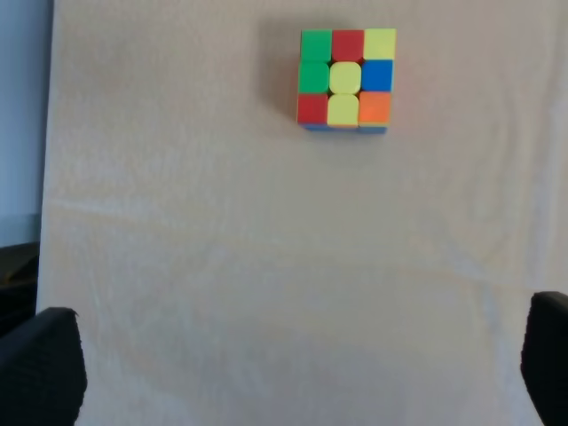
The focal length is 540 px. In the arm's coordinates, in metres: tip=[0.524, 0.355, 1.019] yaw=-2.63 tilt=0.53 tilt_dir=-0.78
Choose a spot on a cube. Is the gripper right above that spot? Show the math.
Cube: at (346, 70)
Spot straight below the gripper: (352, 286)
Error right in the image ~ 0.005 m
Error up in the image ~ 0.130 m
Image right, in the arm's axes = (cos(yaw), sin(yaw)) = (cos(-2.63), sin(-2.63)) = (-0.872, -0.490)
Image up, in the arm's axes = (-sin(yaw), cos(yaw)) = (0.490, -0.872)
Move = error right * image right + error up * image up = 0.005 * (-0.872, -0.490) + 0.130 * (0.490, -0.872) = (0.059, -0.116) m
Target = tip + move = (0.524, 0.355) + (0.059, -0.116) = (0.583, 0.239) m
Distance to move = sqrt(0.059**2 + (-0.116)**2) = 0.130 m
Lined up (within 0.02 m)? 0.130 >= 0.02, so no
